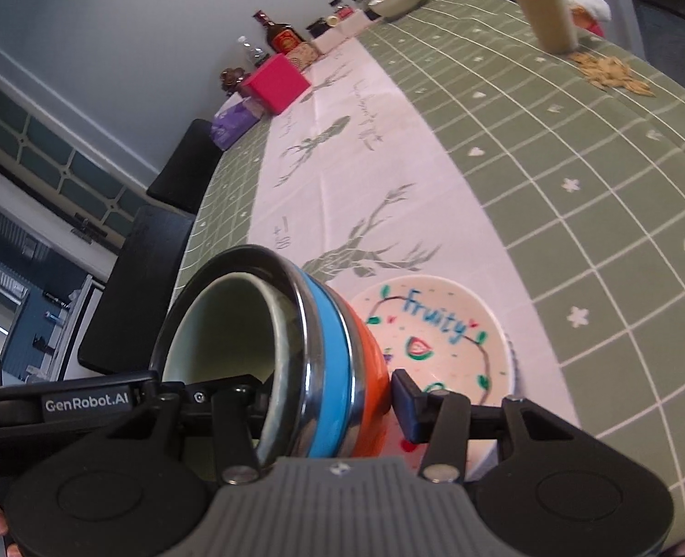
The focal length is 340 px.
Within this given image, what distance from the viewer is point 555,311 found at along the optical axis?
182 mm

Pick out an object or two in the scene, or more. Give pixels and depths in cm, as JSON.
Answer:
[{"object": "steel-rimmed blue bowl", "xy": [328, 352], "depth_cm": 10.1}, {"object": "orange bowl", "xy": [372, 375], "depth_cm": 11.1}, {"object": "pink box", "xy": [278, 83], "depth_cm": 73.7}, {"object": "pale green bowl", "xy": [219, 324], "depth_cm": 15.1}]

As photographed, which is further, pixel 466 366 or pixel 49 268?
pixel 49 268

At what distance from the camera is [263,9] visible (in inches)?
33.02

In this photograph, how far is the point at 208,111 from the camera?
110.6 cm

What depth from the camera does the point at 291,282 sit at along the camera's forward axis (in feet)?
0.368

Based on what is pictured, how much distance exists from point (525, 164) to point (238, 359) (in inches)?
10.37

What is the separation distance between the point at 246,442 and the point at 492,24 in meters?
0.634

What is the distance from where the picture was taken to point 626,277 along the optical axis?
0.518ft

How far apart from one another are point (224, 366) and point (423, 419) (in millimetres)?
103

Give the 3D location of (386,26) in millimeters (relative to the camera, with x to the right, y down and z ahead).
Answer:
(115, -667, 723)

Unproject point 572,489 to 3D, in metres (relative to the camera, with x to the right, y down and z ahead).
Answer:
(0.042, 0.038, 0.043)

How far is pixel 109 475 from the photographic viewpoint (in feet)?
0.151

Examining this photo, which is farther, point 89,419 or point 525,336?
point 525,336

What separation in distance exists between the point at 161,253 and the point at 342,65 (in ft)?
1.968

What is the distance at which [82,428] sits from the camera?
0.285ft

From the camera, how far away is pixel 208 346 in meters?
0.153

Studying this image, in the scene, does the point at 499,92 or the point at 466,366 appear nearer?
the point at 466,366
